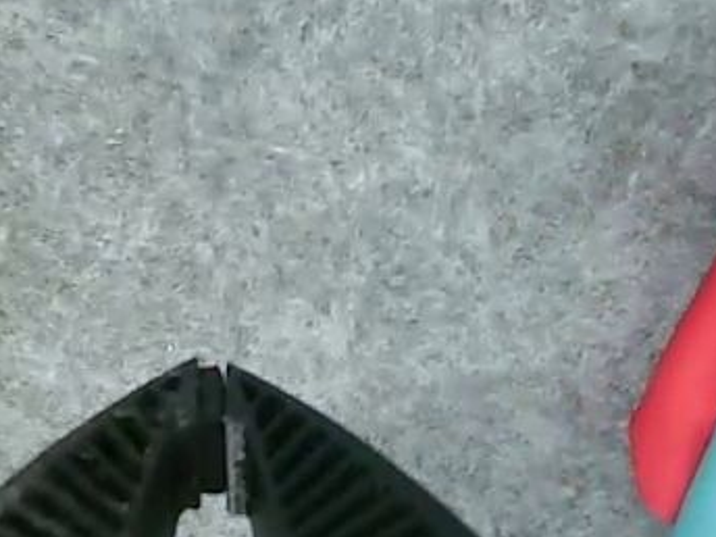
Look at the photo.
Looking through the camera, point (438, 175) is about 17.7 cm away.
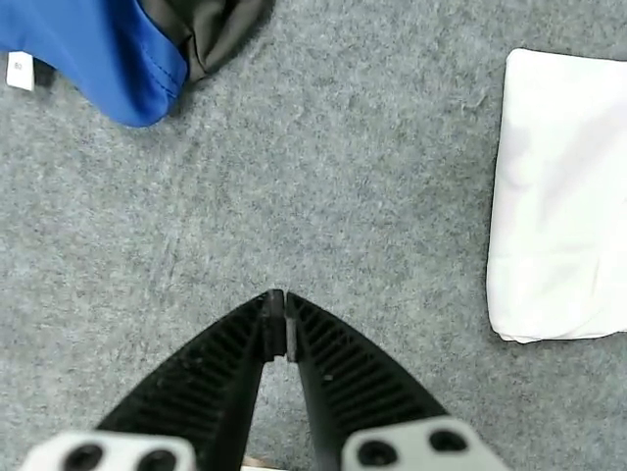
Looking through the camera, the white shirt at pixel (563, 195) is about 24.1 cm away.
